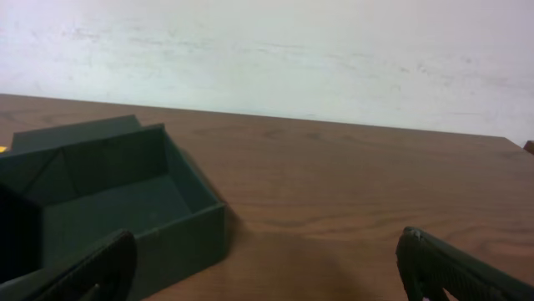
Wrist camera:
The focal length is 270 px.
To grasp the box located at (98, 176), the jaws have to slide left.
